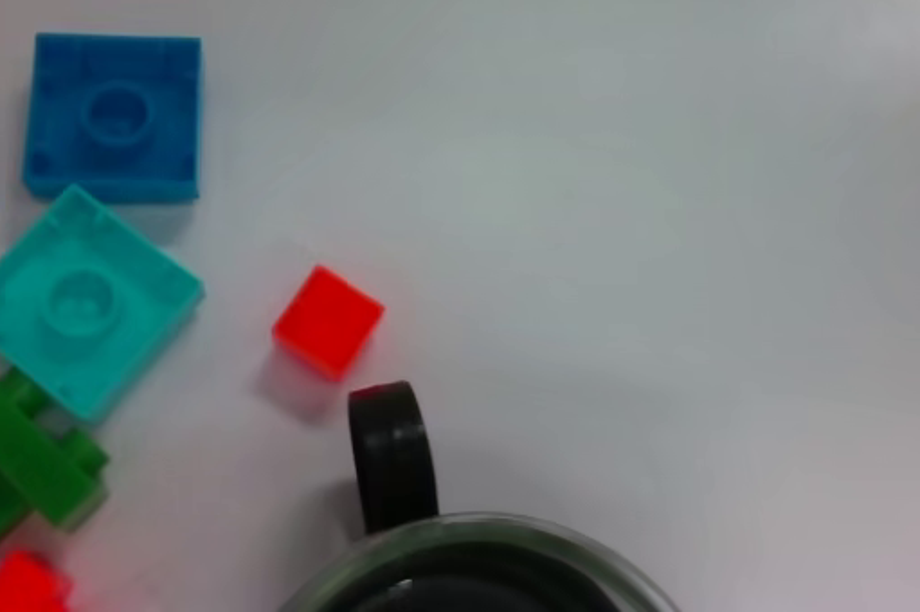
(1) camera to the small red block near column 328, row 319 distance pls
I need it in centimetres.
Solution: 20.6 centimetres.
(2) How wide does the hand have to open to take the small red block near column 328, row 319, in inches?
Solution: 0.6 inches.
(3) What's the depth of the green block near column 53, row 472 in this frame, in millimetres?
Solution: 186 millimetres.
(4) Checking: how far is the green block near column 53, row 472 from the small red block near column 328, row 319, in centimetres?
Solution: 5.4 centimetres.
